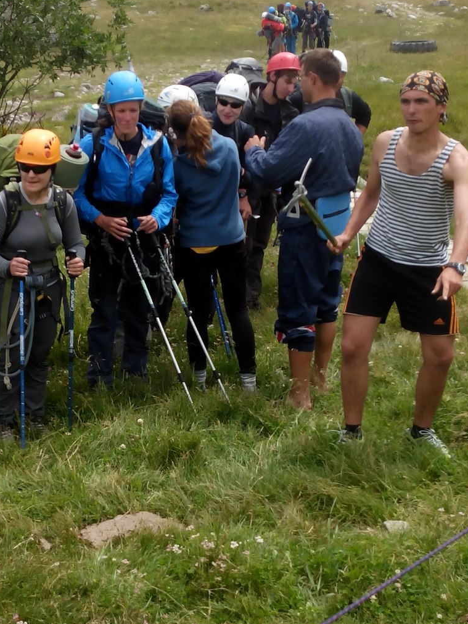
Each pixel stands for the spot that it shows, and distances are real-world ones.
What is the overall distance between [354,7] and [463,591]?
4804cm

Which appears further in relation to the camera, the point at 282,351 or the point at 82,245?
the point at 282,351

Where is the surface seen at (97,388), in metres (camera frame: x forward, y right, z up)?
(6.59, -1.08, -0.60)

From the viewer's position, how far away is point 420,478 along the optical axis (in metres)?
5.35

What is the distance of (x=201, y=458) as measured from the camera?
5.61 meters

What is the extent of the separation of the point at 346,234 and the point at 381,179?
0.43 m

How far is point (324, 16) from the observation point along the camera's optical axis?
31437mm

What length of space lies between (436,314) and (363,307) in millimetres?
458

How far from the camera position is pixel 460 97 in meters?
19.9

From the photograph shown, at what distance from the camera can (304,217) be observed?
593 centimetres

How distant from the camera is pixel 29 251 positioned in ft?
18.7

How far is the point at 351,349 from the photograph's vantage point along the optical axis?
540 cm

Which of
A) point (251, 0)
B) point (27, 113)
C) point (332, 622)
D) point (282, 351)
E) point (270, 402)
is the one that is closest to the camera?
point (332, 622)

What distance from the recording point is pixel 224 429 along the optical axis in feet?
19.7

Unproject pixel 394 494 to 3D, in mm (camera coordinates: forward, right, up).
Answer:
(5155, 957, -1095)

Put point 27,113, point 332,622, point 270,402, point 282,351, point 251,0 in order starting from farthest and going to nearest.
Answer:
point 251,0
point 27,113
point 282,351
point 270,402
point 332,622

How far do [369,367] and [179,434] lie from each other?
85.5 inches

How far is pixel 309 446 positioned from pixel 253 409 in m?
0.79

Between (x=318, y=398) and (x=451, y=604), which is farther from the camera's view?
(x=318, y=398)

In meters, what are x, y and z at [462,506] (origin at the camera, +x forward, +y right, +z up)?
(4.95, 1.31, -1.11)

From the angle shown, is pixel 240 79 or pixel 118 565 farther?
pixel 240 79

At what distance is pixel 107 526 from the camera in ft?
16.1

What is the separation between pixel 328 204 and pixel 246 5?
152 ft
